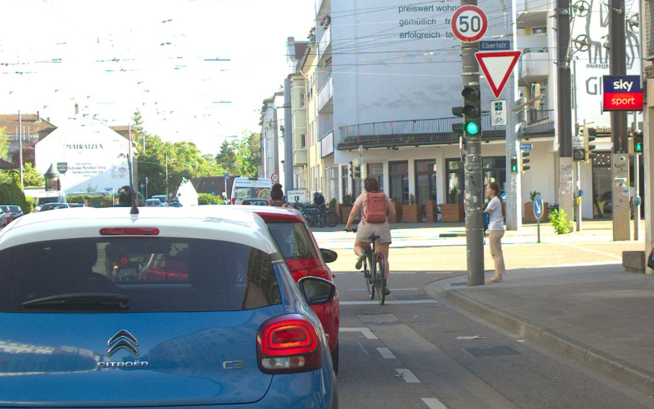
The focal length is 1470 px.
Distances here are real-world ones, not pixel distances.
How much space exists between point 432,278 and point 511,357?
12.1 metres

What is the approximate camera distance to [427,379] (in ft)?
41.5

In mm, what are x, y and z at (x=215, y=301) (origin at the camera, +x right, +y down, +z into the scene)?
(-443, 381, 5838)

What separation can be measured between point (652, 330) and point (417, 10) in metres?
60.1

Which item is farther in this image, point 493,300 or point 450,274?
point 450,274

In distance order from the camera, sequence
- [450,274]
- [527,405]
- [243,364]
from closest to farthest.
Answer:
[243,364], [527,405], [450,274]

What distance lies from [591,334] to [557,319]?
1720 mm

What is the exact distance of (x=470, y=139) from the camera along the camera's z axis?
216ft

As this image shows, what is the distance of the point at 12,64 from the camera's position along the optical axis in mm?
41254

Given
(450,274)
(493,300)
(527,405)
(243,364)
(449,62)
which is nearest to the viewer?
(243,364)

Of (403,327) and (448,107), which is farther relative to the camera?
(448,107)

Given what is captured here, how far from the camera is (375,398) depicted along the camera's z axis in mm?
11454

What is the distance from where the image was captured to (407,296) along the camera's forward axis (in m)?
22.7

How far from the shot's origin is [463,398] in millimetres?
11475

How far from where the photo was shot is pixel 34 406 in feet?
18.1

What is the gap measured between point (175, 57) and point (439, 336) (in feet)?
84.3

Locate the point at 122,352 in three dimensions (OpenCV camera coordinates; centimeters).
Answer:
(-78, 56, 560)

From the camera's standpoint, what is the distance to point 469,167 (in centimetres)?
7038

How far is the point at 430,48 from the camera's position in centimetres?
7406

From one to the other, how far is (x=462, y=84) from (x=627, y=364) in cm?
6260

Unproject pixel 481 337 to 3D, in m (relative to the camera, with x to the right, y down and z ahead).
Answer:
(1.69, 1.45, 16.11)

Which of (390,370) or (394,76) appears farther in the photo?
(394,76)

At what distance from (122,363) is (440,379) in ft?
24.1
